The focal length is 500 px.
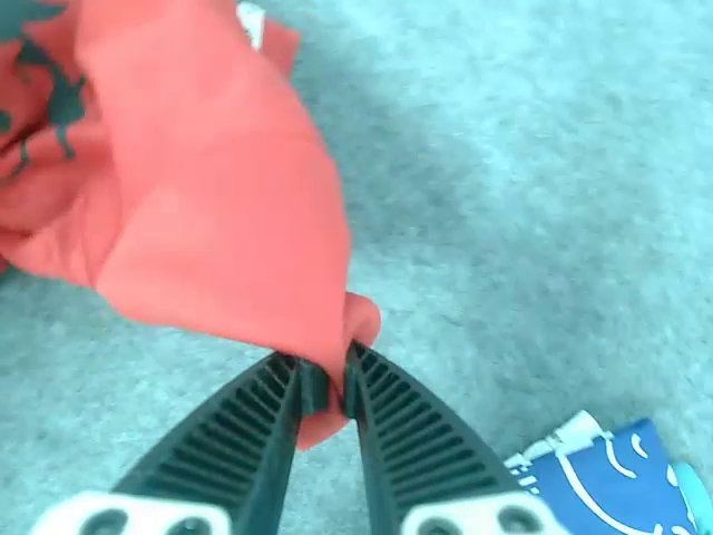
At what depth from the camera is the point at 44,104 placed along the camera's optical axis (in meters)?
0.229

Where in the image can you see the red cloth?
(224, 202)

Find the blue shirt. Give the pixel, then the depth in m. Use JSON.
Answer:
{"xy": [591, 468], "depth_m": 0.261}

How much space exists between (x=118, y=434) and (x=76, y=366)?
41 millimetres

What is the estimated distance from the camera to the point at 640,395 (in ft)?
1.015

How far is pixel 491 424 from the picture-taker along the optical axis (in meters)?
0.294

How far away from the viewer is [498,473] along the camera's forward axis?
0.279ft

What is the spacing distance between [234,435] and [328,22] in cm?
23.0

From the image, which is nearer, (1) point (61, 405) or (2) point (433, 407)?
(2) point (433, 407)

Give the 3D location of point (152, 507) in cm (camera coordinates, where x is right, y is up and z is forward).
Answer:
(-3.1, -3.4, 7.2)

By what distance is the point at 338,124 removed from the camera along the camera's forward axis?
265 millimetres

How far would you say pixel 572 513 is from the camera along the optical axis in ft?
0.853

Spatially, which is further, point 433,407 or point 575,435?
point 575,435

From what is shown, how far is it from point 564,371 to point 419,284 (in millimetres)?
104

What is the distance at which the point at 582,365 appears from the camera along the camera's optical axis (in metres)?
0.301

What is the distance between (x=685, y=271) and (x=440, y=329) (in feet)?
0.521

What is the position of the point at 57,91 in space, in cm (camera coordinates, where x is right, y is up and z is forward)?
(-14.1, 8.0, 22.8)

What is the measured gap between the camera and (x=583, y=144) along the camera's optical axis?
291mm

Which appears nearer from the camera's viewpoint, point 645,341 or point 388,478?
point 388,478
